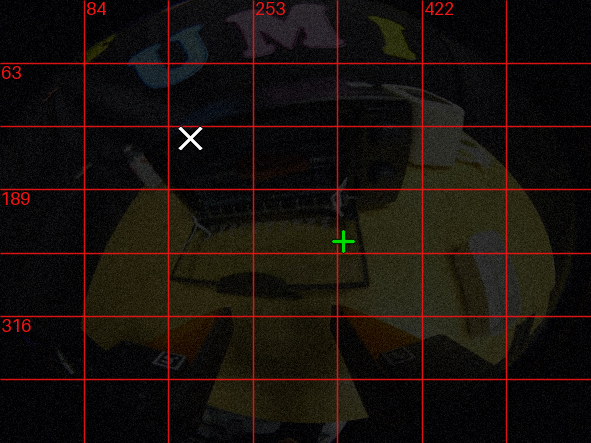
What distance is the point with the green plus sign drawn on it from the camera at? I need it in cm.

Approx. 28cm

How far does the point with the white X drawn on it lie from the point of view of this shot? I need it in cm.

Approx. 20cm

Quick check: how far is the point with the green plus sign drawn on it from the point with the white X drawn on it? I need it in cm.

Approx. 26cm

